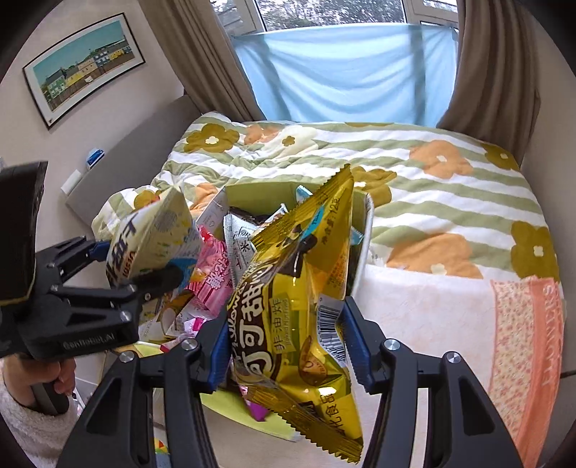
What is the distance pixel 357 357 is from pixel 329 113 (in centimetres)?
140.7

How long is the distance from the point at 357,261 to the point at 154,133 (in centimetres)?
136.1

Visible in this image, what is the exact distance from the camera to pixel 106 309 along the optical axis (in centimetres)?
8.7

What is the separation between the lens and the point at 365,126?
0.874 m

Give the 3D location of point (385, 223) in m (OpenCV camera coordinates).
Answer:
(0.267, -0.062, 0.573)

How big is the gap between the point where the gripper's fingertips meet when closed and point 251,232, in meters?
0.151

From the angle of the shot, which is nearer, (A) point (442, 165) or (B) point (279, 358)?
(B) point (279, 358)

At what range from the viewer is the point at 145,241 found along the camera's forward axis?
118 millimetres

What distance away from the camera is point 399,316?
0.898 ft

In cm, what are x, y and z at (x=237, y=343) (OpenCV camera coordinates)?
(-2.3, 4.4, 9.0)

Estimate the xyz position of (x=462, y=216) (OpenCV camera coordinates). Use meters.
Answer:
(0.525, -0.087, 0.514)

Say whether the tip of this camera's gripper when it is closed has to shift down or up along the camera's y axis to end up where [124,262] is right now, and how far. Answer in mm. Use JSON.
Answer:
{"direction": "up", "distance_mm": 25}

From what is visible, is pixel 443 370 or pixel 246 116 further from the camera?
pixel 246 116

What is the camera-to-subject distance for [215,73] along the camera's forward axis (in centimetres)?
108.7

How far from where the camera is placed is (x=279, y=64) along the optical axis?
3.385ft

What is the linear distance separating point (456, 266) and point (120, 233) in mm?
641

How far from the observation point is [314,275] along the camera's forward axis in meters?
0.091

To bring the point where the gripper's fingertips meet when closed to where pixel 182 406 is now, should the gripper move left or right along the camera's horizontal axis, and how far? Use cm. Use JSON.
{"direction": "left", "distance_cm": 3.2}

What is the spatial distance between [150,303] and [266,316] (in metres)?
0.103

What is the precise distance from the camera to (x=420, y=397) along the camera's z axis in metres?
0.193

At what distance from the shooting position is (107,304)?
8.9 cm

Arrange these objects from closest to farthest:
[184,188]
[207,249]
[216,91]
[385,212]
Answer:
[207,249] < [385,212] < [184,188] < [216,91]

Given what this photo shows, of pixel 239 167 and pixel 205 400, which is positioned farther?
pixel 239 167

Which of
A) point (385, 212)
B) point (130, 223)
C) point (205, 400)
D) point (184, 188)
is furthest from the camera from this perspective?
point (184, 188)

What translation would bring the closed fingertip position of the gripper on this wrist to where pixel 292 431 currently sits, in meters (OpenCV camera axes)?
(0.002, 0.123, 0.010)

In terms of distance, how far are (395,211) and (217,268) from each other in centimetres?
53.1
